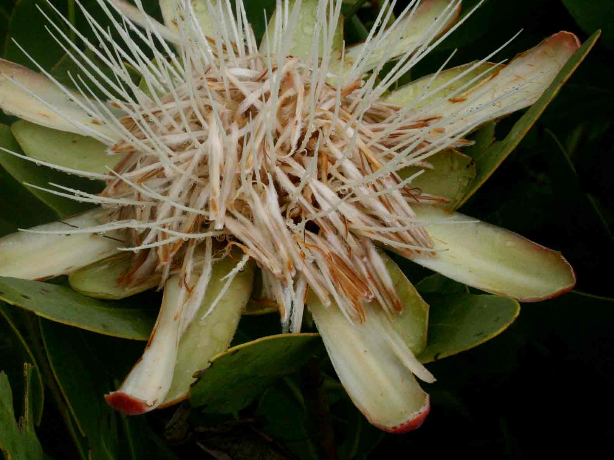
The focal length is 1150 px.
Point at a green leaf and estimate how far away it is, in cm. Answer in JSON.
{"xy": [71, 307], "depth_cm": 17.3}
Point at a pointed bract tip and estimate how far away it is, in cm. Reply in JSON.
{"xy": [408, 422], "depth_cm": 16.4}
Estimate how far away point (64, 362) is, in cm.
18.5
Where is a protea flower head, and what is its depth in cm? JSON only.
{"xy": [270, 168], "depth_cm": 18.5}
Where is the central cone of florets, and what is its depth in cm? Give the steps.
Pixel: (273, 179)
Edges: (112, 149), (429, 238)
Apparent span = sqrt((429 - 112)^2 + (238 - 149)^2) = 329 px
Real span: about 5.3 cm
Distance = focal length * real span / apparent span = 1150 * 5.3 / 329 = 18.5 cm
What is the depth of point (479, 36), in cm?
22.7
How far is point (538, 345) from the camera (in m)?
0.222
